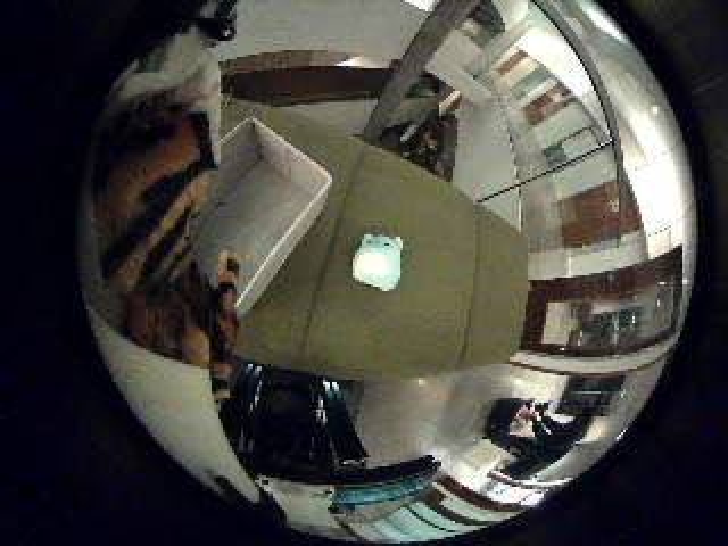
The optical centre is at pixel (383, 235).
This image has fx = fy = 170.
Which one is closer up, the point at (358,92) or the point at (428,219)? the point at (428,219)
Which one is closer up, the point at (251,192) or the point at (424,103)? the point at (251,192)
Which one is closer up, the point at (499,199) or the point at (285,185)? the point at (285,185)
depth of the point at (424,317) 507 mm
Please determine how far apart the point at (285,185) and the point at (251,192) are. 94 mm
